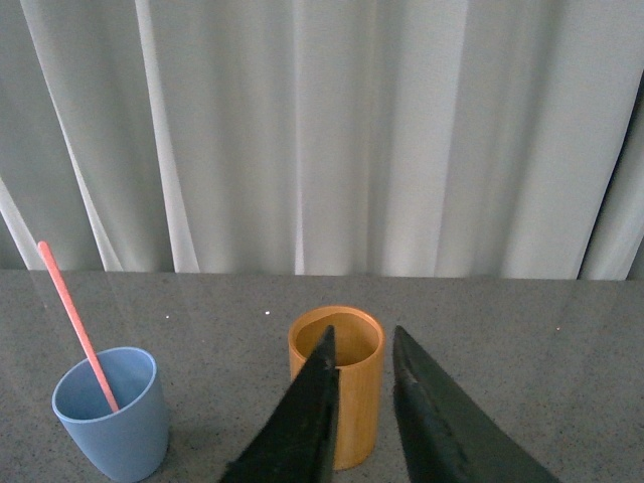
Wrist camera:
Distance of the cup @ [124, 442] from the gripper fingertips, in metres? 0.303 metres
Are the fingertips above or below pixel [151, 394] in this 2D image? above
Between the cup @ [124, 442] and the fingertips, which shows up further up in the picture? the fingertips
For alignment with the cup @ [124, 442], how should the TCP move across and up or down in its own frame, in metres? left: 0.167 metres, then down: 0.224 metres
